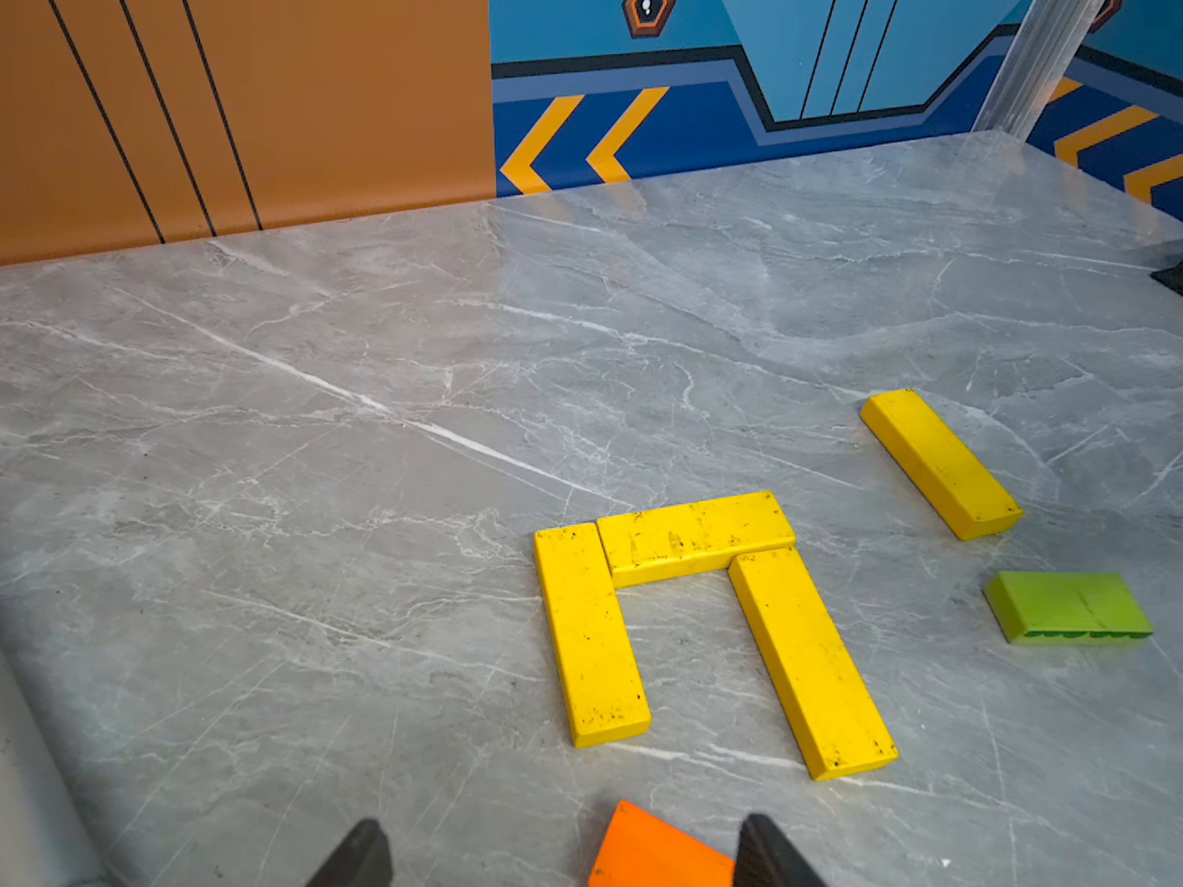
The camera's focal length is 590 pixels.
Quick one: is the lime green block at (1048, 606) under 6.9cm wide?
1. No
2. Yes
2
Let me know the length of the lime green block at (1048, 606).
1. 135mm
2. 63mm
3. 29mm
2
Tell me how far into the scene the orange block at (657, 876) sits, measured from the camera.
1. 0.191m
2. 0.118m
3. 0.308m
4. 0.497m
1
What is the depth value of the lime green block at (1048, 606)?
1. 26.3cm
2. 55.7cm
1
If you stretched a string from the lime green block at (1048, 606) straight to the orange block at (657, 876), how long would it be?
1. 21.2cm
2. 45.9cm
1
